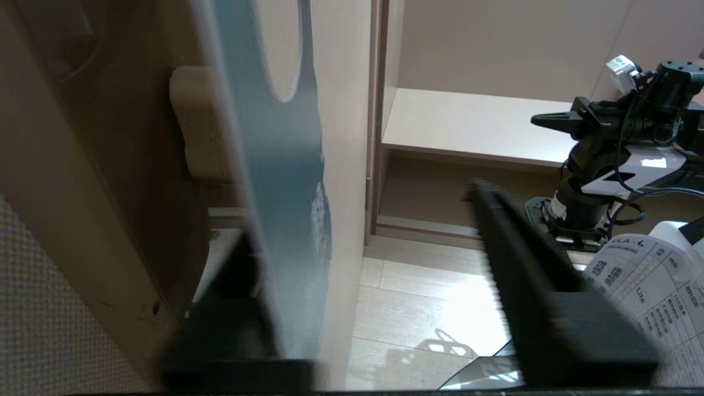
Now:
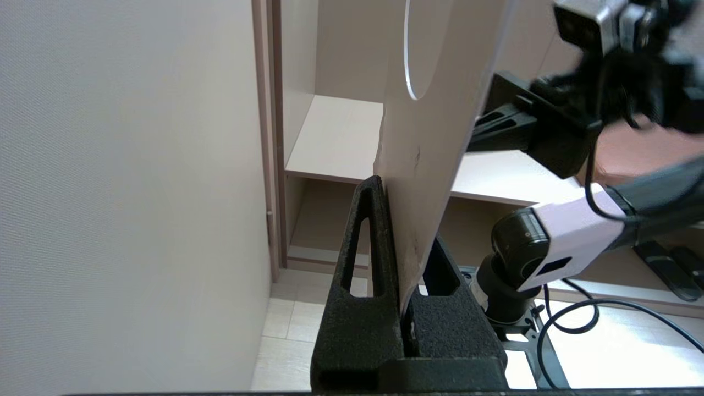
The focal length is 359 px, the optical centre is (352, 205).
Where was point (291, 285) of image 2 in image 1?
[379, 247]
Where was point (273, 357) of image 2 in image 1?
[368, 301]
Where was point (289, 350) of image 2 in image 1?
[381, 297]
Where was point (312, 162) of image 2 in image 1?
[402, 137]
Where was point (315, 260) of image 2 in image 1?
[400, 227]
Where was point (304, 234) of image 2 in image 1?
[390, 206]
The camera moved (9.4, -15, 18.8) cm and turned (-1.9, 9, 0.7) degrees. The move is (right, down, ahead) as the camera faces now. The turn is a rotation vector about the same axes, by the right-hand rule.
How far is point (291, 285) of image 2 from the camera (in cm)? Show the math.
In image 1: (379, 247)
Lens distortion: small
Without the rotation = (379, 247) rotated by (1.9, -9, -0.7) degrees = (323, 235)
Disparity in y = 235 − 285 = -50 px
Pixels from centre = 235 − 205 = 30 px
Depth = (focal length × move down − pixels from centre × move ahead) / disparity = (359 × (-15) − 30 × 18.8) / (-50) = (-5385 − 564) / (-50) = -5949 / (-50) = 119.0 cm
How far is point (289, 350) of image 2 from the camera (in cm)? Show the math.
In image 1: (381, 297)
Lens distortion: small
Without the rotation = (381, 297) rotated by (1.9, -9, -0.7) degrees = (326, 284)
Disparity in y = 284 − 350 = -66 px
Pixels from centre = 284 − 205 = 79 px
Depth = (focal length × move down − pixels from centre × move ahead) / disparity = (359 × (-15) − 79 × 18.8) / (-66) = (-5385 − 1485.2) / (-66) = -6870.2 / (-66) = 104.1 cm
